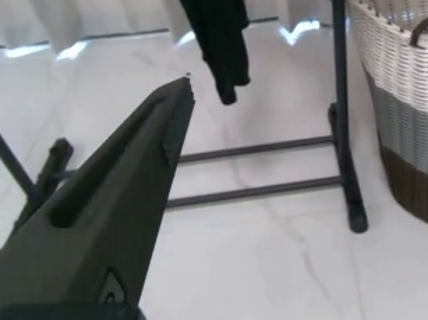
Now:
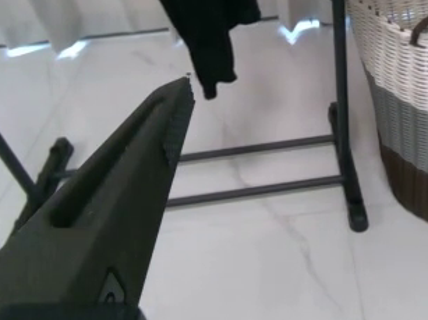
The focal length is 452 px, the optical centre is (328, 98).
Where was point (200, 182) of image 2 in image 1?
[200, 183]
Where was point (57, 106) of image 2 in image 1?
[57, 106]
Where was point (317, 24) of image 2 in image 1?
[317, 25]
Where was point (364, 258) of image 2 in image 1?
[364, 258]
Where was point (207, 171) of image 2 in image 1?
[207, 172]
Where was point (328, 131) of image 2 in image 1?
[328, 132]
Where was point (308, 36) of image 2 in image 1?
[308, 37]
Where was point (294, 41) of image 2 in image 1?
[294, 42]
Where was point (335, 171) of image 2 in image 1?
[335, 172]
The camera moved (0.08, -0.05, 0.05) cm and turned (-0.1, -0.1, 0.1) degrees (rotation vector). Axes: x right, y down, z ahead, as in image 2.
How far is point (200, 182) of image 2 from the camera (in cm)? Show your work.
Match in image 1: (200, 183)
Lens distortion: small
Corrected for the turn = (200, 183) rotated by (0.1, 0.1, -0.1) degrees = (201, 182)
Disparity in x = 201 - 200 = 1 px, too small to triangulate
Depth by eye ≈ 107.6 cm
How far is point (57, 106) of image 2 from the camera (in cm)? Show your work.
Match in image 1: (57, 106)
Lens distortion: small
Corrected for the turn = (57, 106) rotated by (0.1, 0.1, -0.1) degrees = (58, 106)
Disparity in x = 58 - 57 = 1 px, too small to triangulate
Depth by eye ≈ 132.7 cm
